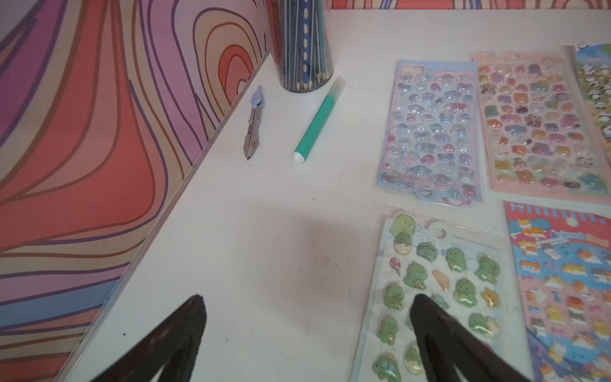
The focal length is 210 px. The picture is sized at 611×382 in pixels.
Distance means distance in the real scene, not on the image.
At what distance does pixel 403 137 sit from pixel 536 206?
0.130 metres

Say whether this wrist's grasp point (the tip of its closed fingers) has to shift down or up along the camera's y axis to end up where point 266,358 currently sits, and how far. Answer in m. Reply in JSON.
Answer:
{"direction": "down", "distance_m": 0.081}

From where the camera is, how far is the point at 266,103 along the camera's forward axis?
32.0cm

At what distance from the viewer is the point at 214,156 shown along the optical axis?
291mm

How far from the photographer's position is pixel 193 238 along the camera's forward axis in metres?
0.243

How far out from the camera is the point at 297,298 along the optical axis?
0.629 feet

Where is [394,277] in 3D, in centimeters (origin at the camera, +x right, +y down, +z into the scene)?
(7.7, 7.3, 18.6)

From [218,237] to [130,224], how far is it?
0.387 feet

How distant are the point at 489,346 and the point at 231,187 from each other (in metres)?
0.271

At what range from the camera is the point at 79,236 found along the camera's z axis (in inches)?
8.50

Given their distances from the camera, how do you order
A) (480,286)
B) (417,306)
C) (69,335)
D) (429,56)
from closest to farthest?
(417,306), (480,286), (69,335), (429,56)

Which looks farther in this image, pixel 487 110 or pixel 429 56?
pixel 429 56

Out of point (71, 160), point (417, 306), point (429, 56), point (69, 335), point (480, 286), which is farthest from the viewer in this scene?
point (429, 56)

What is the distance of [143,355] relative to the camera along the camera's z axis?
63 mm

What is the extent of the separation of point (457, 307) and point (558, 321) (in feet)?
0.213

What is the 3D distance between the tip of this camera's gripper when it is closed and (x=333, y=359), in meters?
0.107

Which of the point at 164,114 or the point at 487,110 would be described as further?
the point at 164,114

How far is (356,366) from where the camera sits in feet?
0.535

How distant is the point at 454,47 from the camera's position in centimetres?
30.0

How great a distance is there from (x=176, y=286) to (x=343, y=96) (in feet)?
0.963

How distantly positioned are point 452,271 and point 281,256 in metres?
0.152

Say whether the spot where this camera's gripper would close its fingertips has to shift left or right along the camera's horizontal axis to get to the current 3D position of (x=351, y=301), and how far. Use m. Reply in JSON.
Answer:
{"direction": "right", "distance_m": 0.039}

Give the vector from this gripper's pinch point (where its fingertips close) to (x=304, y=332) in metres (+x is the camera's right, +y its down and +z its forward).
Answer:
(-0.001, 0.063, 0.083)

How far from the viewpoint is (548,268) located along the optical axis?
169mm

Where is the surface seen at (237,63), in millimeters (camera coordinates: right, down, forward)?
(-119, -202, 370)

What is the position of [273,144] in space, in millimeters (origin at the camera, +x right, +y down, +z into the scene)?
(-42, -53, 280)

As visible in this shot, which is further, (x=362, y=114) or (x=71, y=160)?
(x=362, y=114)
